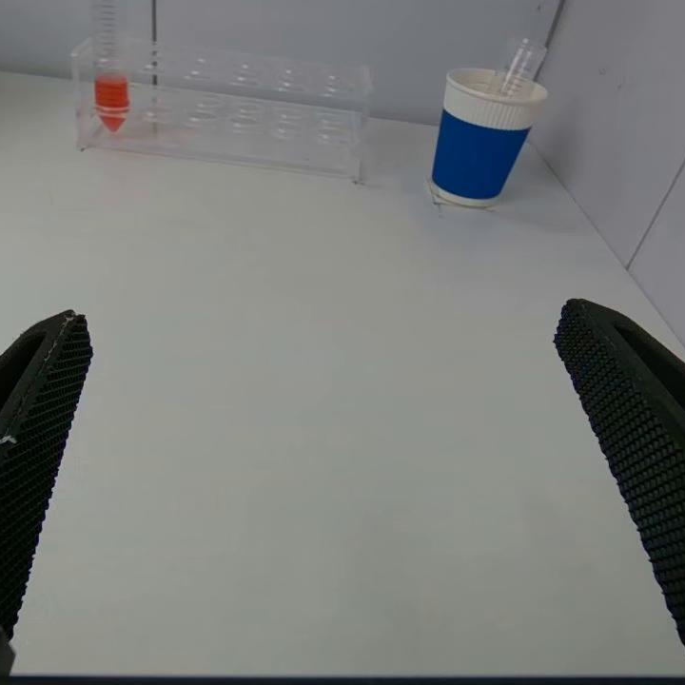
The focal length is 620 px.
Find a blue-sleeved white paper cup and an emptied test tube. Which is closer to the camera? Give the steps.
Blue-sleeved white paper cup: at (484, 120), depth ≈ 45.4 cm
Emptied test tube: at (526, 50), depth ≈ 61.6 cm
Comparison: 45.4 < 61.6
Closer: blue-sleeved white paper cup
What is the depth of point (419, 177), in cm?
54.1
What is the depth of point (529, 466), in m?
0.289
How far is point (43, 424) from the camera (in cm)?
9.8
